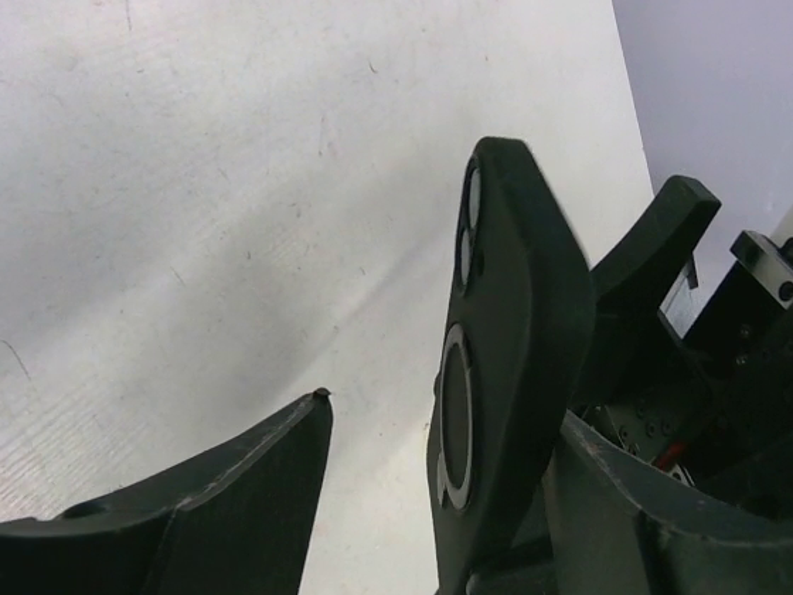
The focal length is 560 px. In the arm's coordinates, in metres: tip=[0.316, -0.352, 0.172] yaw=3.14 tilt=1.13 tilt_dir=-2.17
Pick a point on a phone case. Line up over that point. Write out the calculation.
Phone case: at (517, 369)
Going straight down, the gripper lands at: (181, 372)
Gap right in the picture: about -0.015 m (as if seen from straight overhead; perspective puts the point's pixel right of the landing spot)
Gap up in the picture: about 0.014 m
Picture right, in the arm's axes = (cos(yaw), sin(yaw)) = (cos(3.14), sin(3.14)) = (-1.000, 0.002)
Picture up, in the arm's axes = (-sin(yaw), cos(yaw)) = (-0.002, -1.000)
Move = gap right * picture right + gap up * picture up = -0.015 * (-1.000, 0.002) + 0.014 * (-0.002, -1.000) = (0.015, -0.014) m
Goal = tip + move = (0.316, -0.352) + (0.015, -0.014) = (0.331, -0.366) m
Length of the move = sqrt(0.015^2 + (-0.014)^2) = 0.021 m
Already lined up (within 0.02 m)? 0.021 >= 0.02, so no
